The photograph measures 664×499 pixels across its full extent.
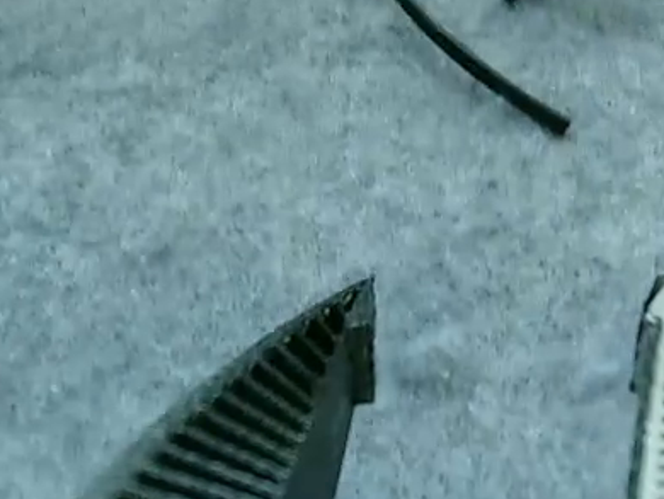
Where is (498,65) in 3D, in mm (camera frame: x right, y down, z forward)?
(42, -47, 191)

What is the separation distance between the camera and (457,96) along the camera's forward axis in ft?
0.624

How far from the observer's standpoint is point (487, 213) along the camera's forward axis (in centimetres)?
17.9

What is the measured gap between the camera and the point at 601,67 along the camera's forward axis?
18.6 centimetres

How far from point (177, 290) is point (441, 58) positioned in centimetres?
8.7

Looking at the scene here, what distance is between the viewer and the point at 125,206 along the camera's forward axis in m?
0.195

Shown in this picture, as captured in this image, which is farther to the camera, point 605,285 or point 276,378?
point 605,285

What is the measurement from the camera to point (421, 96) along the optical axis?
7.54 inches

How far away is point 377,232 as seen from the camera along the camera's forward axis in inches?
7.17

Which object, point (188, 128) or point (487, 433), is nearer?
point (487, 433)

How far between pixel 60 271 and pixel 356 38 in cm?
9.3

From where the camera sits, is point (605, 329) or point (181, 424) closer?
point (181, 424)

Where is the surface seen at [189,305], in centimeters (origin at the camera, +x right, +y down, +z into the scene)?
(-3.3, 1.3, 18.4)

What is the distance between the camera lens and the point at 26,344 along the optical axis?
187 millimetres

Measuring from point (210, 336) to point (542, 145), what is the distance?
9.0 cm

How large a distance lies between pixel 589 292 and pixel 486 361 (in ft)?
0.093

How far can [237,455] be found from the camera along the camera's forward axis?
9.3 centimetres

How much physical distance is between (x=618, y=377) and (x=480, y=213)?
1.88 inches

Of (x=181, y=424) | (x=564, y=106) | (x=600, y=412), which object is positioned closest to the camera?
(x=181, y=424)

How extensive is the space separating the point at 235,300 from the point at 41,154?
6.6cm

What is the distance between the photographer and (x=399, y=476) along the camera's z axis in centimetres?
16.5

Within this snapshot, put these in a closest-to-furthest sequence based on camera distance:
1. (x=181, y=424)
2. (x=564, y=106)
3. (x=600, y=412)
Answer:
(x=181, y=424)
(x=600, y=412)
(x=564, y=106)

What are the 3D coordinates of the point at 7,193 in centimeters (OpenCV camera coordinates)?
(-8.0, -1.4, 20.1)
